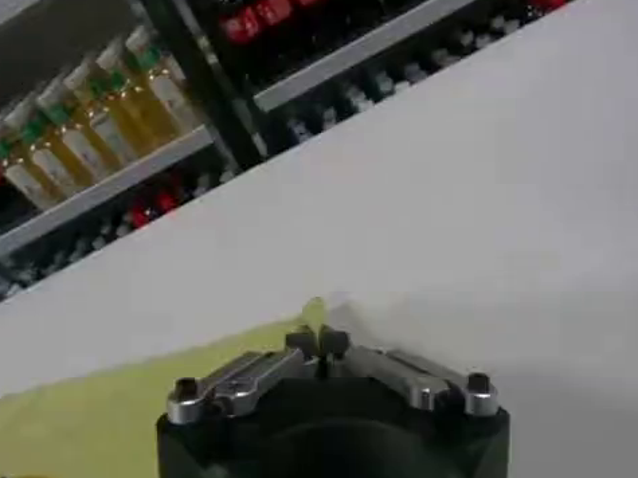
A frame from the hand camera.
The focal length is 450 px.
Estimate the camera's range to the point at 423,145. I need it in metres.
0.330

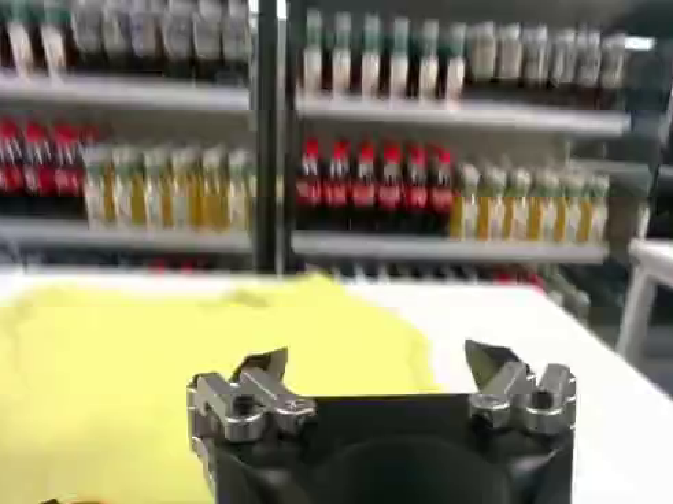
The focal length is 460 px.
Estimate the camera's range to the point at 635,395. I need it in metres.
0.361

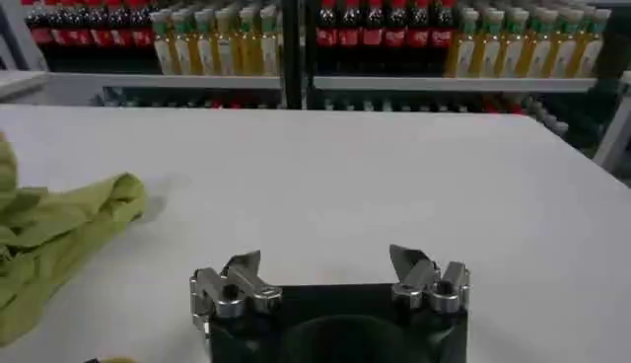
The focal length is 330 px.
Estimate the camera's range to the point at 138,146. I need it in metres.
0.498

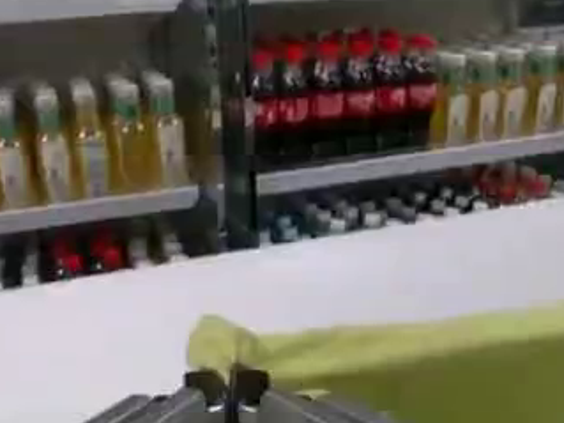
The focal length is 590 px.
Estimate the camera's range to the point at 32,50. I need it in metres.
1.234

